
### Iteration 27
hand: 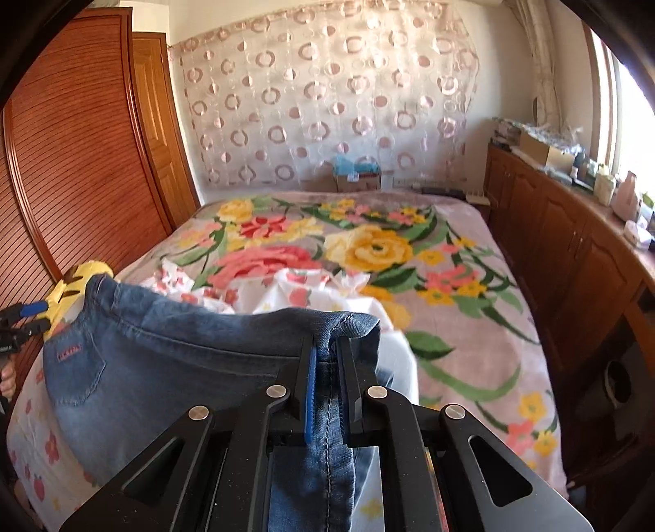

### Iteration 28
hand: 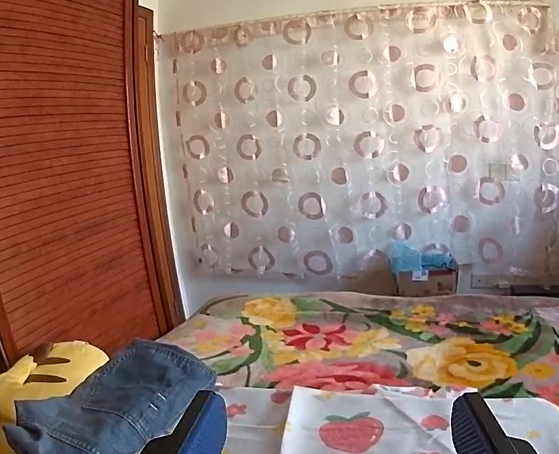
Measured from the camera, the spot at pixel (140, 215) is 138.3 cm away.
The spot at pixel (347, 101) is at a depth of 205.7 cm.
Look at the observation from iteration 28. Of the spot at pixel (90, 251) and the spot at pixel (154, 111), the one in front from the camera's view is the spot at pixel (90, 251).
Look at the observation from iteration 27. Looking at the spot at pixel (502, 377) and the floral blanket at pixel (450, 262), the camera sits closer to the spot at pixel (502, 377).
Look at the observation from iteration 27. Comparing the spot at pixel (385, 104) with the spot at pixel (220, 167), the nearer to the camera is the spot at pixel (385, 104).
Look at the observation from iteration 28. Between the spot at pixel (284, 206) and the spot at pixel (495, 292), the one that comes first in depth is the spot at pixel (495, 292).
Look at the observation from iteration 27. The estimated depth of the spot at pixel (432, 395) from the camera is 42.5 cm.
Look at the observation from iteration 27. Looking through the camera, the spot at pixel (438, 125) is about 136.2 cm away.
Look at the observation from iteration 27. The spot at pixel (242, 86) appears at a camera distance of 139.2 cm.
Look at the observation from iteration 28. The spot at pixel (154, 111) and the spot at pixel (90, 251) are 134.4 cm apart.
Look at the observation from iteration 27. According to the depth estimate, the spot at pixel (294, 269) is 80.2 cm from the camera.
